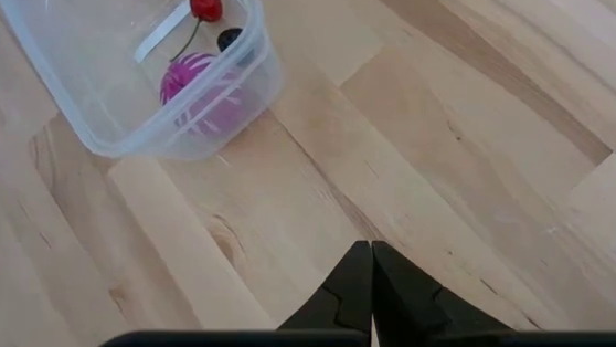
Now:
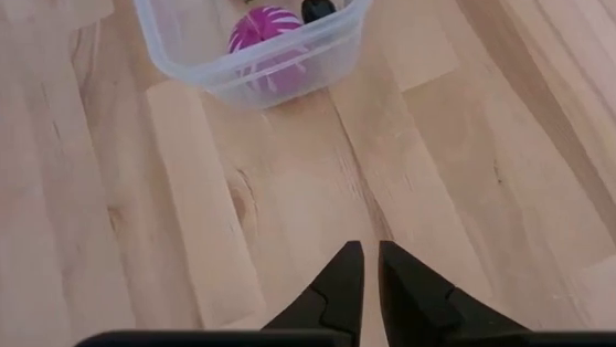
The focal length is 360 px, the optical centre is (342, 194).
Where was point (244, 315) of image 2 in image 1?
out of view
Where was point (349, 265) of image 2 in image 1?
on the gripper
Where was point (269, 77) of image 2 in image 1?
[206, 120]
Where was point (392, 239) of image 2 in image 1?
[376, 229]
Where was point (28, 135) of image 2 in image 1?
[20, 251]
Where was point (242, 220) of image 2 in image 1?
[232, 261]
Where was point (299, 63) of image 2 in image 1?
[228, 96]
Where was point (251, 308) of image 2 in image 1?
hidden
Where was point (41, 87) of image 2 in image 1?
[17, 204]
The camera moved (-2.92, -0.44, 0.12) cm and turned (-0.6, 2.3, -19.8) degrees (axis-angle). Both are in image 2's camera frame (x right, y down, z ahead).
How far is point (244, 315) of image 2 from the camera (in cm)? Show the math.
In image 1: out of view, so can't triangulate
Depth ~ 24.0 cm
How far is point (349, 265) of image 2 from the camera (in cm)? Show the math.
In image 1: it moves with the camera, so can't triangulate
Depth ~ 8.7 cm
